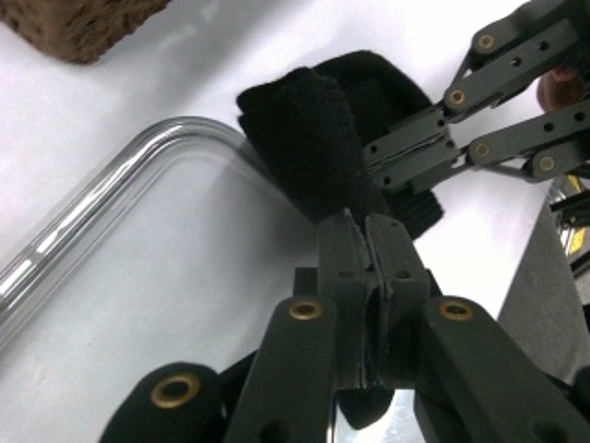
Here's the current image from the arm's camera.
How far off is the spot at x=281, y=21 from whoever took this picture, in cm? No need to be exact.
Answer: 19 cm.
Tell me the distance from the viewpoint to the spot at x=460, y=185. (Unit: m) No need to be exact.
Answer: 0.22 m.
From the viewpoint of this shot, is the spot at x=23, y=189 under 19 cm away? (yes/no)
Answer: Yes.
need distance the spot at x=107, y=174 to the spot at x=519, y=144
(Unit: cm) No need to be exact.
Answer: 15 cm.
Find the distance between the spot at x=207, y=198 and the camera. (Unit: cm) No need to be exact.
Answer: 16 cm.
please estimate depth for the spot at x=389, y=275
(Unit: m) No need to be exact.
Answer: 0.08 m.
